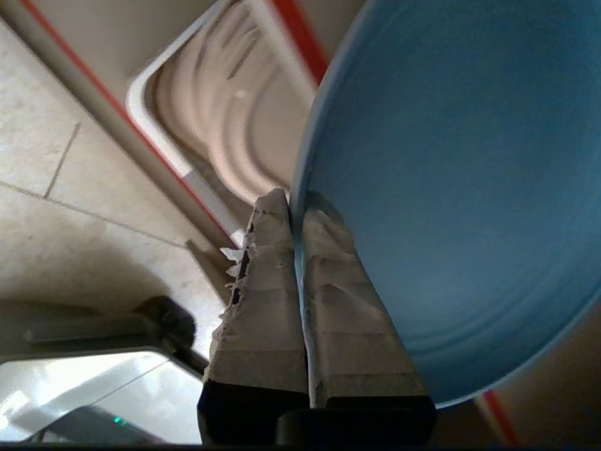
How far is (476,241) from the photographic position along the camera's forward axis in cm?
21.5

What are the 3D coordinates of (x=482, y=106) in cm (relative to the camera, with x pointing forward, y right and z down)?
(18.8, 7.8, -5.2)

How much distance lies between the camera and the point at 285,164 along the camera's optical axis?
26.9 centimetres

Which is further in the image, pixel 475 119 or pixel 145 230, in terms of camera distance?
pixel 145 230

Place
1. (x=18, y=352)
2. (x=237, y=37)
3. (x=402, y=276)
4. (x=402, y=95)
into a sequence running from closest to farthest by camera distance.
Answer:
(x=402, y=95)
(x=402, y=276)
(x=237, y=37)
(x=18, y=352)

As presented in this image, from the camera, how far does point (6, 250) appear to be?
54.4 centimetres

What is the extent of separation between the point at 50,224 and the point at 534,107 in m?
0.595

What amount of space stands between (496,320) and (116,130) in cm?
45.5

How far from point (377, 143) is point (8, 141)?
0.533 meters

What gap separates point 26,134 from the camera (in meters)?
0.509

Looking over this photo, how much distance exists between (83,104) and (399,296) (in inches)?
17.19

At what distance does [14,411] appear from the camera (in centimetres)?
38.8

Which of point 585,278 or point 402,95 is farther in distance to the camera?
point 585,278

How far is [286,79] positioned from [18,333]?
0.392 m

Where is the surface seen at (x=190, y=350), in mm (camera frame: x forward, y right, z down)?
(529, -145, 165)

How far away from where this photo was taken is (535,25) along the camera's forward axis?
179 millimetres

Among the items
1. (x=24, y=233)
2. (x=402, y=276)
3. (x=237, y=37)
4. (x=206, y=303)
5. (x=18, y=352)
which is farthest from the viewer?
(x=206, y=303)

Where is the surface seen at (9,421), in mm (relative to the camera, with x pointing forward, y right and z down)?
(386, -298, 201)

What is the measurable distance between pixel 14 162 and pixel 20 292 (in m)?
0.199

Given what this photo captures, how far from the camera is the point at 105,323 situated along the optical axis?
0.451 meters

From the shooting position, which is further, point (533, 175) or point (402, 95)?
point (533, 175)

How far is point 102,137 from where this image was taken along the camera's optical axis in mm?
463

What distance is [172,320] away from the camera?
0.600 meters
